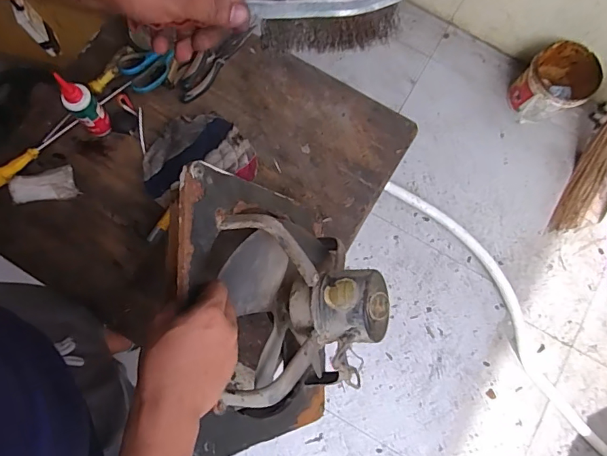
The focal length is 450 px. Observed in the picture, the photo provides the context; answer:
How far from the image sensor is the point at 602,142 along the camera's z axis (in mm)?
1556

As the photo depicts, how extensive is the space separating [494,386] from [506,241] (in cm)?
53.0

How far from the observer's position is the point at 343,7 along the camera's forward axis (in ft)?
1.253

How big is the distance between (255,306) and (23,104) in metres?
1.370

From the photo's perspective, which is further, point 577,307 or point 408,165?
point 577,307

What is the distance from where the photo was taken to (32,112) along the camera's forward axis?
56.35 inches

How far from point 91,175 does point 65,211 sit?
0.245 feet

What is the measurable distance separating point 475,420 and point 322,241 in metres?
1.305

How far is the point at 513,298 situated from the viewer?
4.929 ft

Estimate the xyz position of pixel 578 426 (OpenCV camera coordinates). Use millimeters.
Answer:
(956, 696, 1638)

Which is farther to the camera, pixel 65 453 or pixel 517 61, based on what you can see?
pixel 517 61

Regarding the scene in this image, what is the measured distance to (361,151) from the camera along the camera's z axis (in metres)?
0.784

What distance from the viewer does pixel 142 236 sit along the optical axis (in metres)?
0.708

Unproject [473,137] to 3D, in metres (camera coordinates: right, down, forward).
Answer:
(0.580, -0.313, 1.586)

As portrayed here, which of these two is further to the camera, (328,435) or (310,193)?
(328,435)

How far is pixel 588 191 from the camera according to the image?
169.0 centimetres

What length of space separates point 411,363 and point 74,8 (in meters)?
1.382

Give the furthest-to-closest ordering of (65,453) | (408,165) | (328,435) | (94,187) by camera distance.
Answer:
(408,165) → (328,435) → (94,187) → (65,453)

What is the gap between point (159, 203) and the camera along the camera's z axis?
27.94 inches

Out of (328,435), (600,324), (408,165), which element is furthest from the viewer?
(600,324)

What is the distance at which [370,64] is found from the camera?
1618 mm

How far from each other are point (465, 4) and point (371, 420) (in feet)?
4.564

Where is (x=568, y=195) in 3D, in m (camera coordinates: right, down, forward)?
(0.936, -0.114, 1.662)
